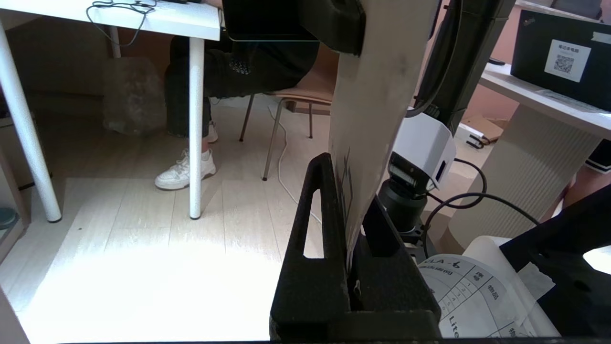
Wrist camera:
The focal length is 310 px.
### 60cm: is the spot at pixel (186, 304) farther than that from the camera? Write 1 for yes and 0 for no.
1

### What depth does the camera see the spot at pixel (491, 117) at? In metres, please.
2.847

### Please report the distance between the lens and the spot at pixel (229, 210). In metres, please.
1.306

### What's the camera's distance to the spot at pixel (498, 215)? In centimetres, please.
118.0

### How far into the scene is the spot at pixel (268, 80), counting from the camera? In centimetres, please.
129.8

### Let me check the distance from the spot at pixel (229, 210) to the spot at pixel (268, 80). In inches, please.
22.5

